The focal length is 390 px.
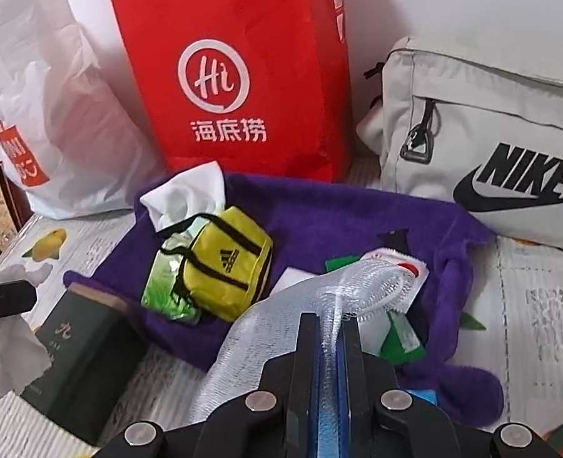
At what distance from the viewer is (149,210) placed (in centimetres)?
41.0

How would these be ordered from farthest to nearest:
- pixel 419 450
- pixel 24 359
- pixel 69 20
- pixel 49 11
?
pixel 69 20 → pixel 49 11 → pixel 24 359 → pixel 419 450

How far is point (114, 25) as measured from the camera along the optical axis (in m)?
0.484

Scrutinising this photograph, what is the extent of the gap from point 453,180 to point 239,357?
0.938ft

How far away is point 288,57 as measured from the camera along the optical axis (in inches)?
13.32

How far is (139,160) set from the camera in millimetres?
485

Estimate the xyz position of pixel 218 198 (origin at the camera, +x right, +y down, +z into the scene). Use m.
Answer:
(-0.065, -0.031, 0.390)

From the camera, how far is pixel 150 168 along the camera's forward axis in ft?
1.645

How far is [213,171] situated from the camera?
404 mm

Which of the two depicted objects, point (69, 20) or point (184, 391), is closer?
point (184, 391)

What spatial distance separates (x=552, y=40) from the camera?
1.147 ft

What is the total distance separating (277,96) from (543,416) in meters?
0.370

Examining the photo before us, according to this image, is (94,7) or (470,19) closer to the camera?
(470,19)

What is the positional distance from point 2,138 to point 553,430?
652 millimetres

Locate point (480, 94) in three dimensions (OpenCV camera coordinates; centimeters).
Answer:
(18.0, -12.4, 30.5)

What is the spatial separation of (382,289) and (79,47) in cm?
45.2

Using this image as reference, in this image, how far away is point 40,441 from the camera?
266 mm

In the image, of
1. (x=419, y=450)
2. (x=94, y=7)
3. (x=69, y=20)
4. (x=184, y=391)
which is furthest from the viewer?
(x=94, y=7)

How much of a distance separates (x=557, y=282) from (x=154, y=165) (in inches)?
19.76

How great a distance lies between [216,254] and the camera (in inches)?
13.42

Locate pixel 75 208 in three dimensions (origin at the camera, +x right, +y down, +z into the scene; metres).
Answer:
(-0.281, -0.026, 0.469)

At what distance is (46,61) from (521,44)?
50.7cm

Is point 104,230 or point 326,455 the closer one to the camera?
point 326,455
